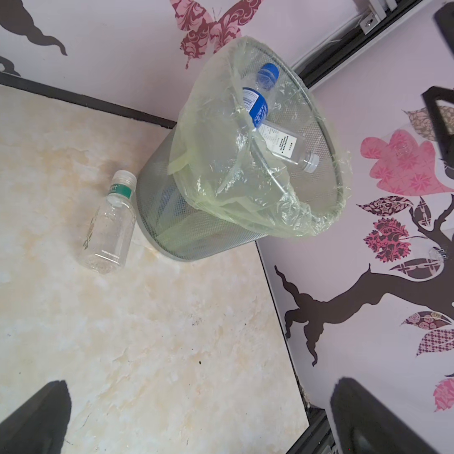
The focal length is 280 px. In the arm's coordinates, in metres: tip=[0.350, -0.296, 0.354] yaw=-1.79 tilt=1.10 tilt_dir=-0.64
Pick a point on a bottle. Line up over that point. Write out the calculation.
Bottle: at (107, 243)
Spot straight below the gripper: (11, 398)
Offset right in the picture: about 0.061 m
Offset up in the picture: about 0.185 m
Picture right, in the arm's axes = (cos(yaw), sin(yaw)) = (cos(-1.79), sin(-1.79)) = (-0.217, -0.976)
Picture up, in the arm's axes = (-sin(yaw), cos(yaw)) = (0.976, -0.217)
Move = offset right * picture right + offset up * picture up = 0.061 * (-0.217, -0.976) + 0.185 * (0.976, -0.217) = (0.167, -0.100) m
New position = tip + move = (0.350, -0.296) + (0.167, -0.100) = (0.517, -0.396) m
Length of the move = sqrt(0.167^2 + (-0.100)^2) = 0.195 m
Already lined up (within 0.02 m)? 0.195 >= 0.02, so no
